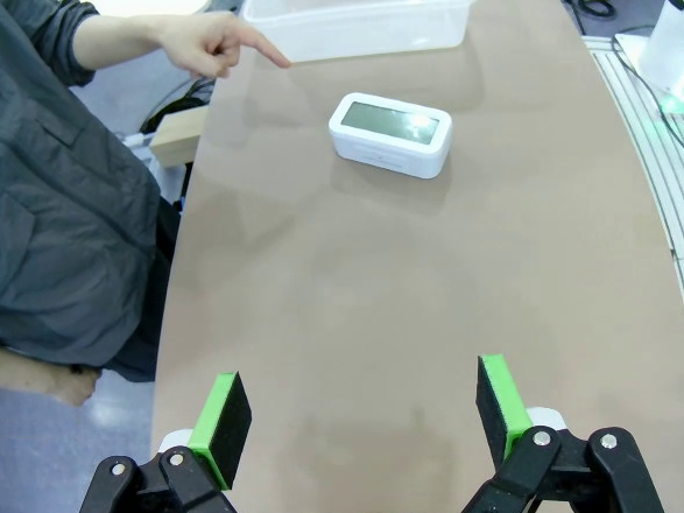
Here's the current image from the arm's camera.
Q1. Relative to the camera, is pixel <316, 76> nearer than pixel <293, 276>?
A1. nope

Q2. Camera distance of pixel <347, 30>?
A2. 52.9 cm

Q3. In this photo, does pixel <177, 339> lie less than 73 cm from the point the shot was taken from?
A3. yep

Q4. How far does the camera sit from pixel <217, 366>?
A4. 42.9 cm

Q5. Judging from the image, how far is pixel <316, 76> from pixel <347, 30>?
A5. 8.5 cm

